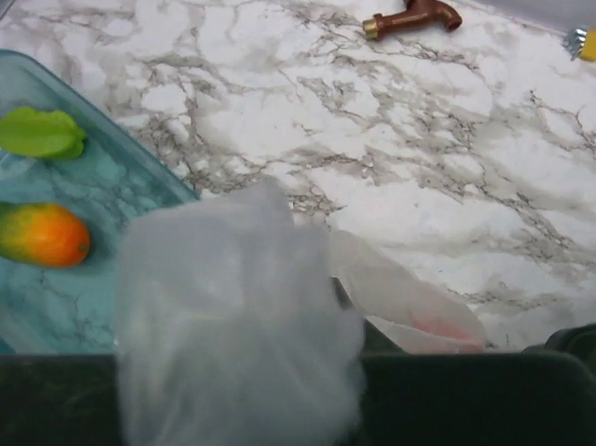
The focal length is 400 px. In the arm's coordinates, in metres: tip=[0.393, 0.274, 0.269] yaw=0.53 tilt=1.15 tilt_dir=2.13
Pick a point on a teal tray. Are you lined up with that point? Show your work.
Teal tray: pixel (55, 310)
Where the gripper would land if lowered vertically: (340, 324)
Error right in the image ≈ -0.300 m
Error up in the image ≈ 0.017 m
Image right, in the arm's axes = (cos(yaw), sin(yaw)) = (cos(0.53), sin(0.53)) = (0.863, 0.506)
Image up, in the arm's axes = (-sin(yaw), cos(yaw)) = (-0.506, 0.863)
Move = error right × image right + error up × image up = -0.300 × (0.863, 0.506) + 0.017 × (-0.506, 0.863) = (-0.268, -0.137) m
Target = tip + move = (0.393, 0.274) + (-0.268, -0.137) = (0.125, 0.137) m
Distance to move = √((-0.268)² + (-0.137)²) = 0.301 m
Lined up (within 0.02 m)? 0.301 ≥ 0.02, so no
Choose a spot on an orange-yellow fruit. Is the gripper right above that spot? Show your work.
Orange-yellow fruit: pixel (42, 234)
Where the gripper would land if lowered vertically: (340, 324)
Error right in the image ≈ -0.280 m
Error up in the image ≈ 0.083 m
Image right, in the arm's axes = (cos(yaw), sin(yaw)) = (cos(0.53), sin(0.53)) = (0.863, 0.506)
Image up, in the arm's axes = (-sin(yaw), cos(yaw)) = (-0.506, 0.863)
Move = error right × image right + error up × image up = -0.280 × (0.863, 0.506) + 0.083 × (-0.506, 0.863) = (-0.284, -0.070) m
Target = tip + move = (0.393, 0.274) + (-0.284, -0.070) = (0.109, 0.204) m
Distance to move = √((-0.284)² + (-0.070)²) = 0.292 m
Lined up (within 0.02 m)? 0.292 ≥ 0.02, so no
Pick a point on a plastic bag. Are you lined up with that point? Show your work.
Plastic bag: pixel (421, 320)
Where the gripper would land if lowered vertically: (340, 324)
Error right in the image ≈ 0.076 m
Error up in the image ≈ 0.001 m
Image right, in the arm's axes = (cos(yaw), sin(yaw)) = (cos(0.53), sin(0.53)) = (0.863, 0.506)
Image up, in the arm's axes = (-sin(yaw), cos(yaw)) = (-0.506, 0.863)
Move = error right × image right + error up × image up = 0.076 × (0.863, 0.506) + 0.001 × (-0.506, 0.863) = (0.065, 0.039) m
Target = tip + move = (0.393, 0.274) + (0.065, 0.039) = (0.458, 0.313) m
Distance to move = √(0.065² + 0.039²) = 0.076 m
Lined up (within 0.02 m)? 0.076 ≥ 0.02, so no
